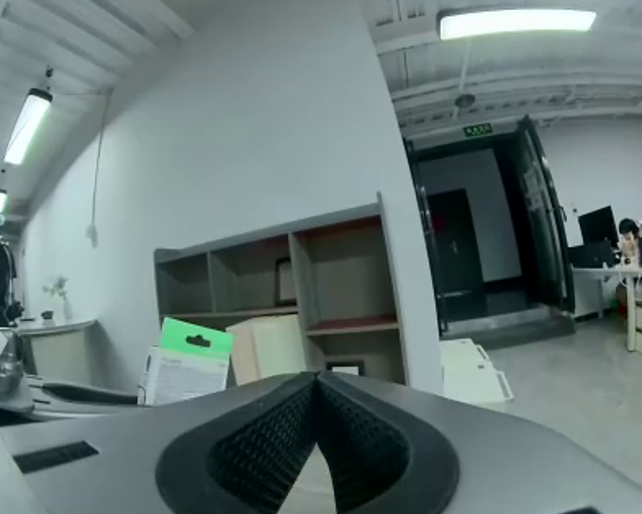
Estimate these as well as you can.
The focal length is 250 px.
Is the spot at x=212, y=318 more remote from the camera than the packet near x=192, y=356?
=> Yes.
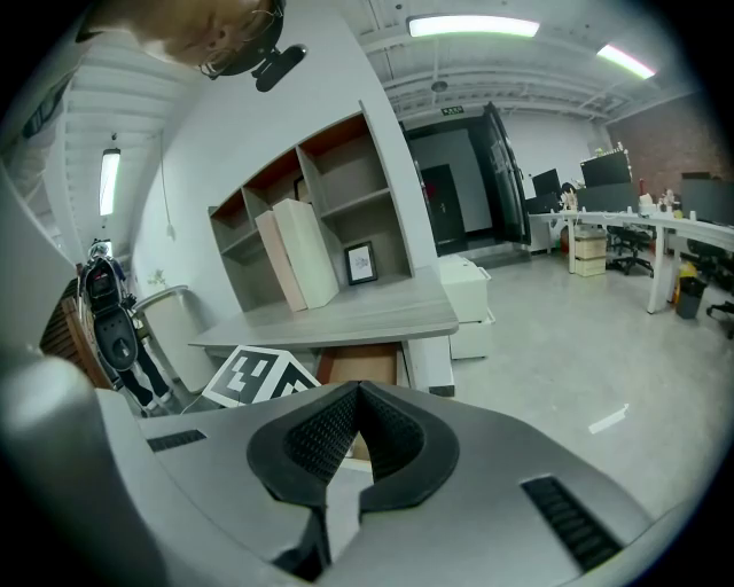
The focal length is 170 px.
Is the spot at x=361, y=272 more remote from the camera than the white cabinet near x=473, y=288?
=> No.
